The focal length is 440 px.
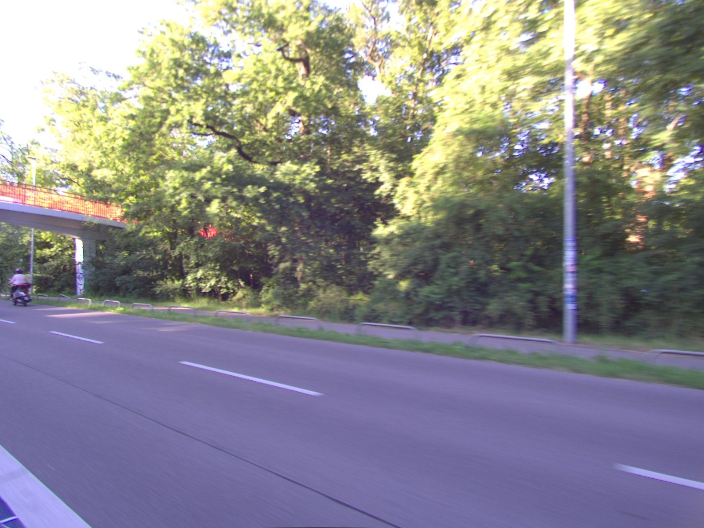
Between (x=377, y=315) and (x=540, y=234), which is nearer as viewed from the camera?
(x=540, y=234)

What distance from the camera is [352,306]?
15140 millimetres

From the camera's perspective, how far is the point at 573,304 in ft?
32.8

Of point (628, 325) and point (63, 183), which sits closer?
point (628, 325)

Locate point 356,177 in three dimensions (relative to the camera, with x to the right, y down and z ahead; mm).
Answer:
(150, -3500, 18330)

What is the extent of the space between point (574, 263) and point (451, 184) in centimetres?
554

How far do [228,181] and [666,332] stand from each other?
43.1ft

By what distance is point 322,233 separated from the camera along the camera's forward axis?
17.2 m

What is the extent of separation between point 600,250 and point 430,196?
5.39 meters

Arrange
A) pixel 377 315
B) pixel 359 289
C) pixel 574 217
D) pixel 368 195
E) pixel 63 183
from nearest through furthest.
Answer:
1. pixel 574 217
2. pixel 377 315
3. pixel 359 289
4. pixel 368 195
5. pixel 63 183

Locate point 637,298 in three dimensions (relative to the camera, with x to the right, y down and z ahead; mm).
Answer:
(7128, 828, 11538)

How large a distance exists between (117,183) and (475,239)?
18.2m

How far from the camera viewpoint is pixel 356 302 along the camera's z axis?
15.5 meters

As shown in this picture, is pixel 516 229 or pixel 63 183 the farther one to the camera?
pixel 63 183

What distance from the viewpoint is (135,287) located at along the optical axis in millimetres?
24428

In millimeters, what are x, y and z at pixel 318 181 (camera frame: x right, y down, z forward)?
(-1172, -2774, 15226)

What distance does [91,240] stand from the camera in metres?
29.8

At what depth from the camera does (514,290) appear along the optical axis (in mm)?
11673

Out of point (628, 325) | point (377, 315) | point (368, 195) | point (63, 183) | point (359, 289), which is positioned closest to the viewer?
point (628, 325)

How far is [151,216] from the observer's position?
23.8 metres

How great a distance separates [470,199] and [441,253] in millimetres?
1781

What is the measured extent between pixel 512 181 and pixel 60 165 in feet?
143

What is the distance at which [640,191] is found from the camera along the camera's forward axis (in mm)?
13750
